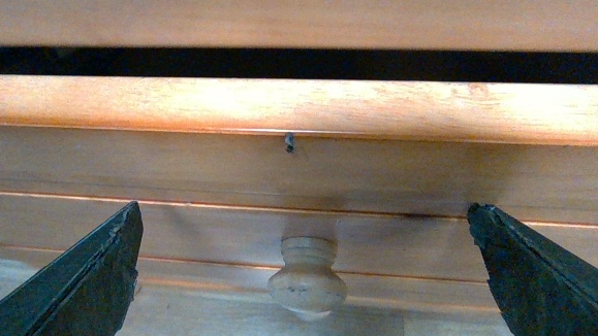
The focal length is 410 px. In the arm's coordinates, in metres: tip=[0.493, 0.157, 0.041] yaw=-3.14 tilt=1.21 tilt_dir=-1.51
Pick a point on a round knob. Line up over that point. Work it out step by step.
Round knob: pixel (305, 287)
Spot straight below the gripper: (299, 211)
Error right in the picture ≈ -0.001 m
Error up in the picture ≈ -0.010 m
Picture right, in the arm's axes = (cos(yaw), sin(yaw)) = (cos(-3.14), sin(-3.14)) = (-1.000, -0.002)
Picture up, in the arm's axes = (-sin(yaw), cos(yaw)) = (0.002, -1.000)
Move = error right · picture right + error up · picture up = -0.001 · (-1.000, -0.002) + (-0.010) · (0.002, -1.000) = (0.001, 0.010) m
New position = tip + move = (0.493, 0.157) + (0.001, 0.010) = (0.494, 0.167) m
Length of the move = √(0.001² + 0.010²) = 0.010 m
Lined up before moving (within 0.02 m)? 0.010 < 0.02, so yes
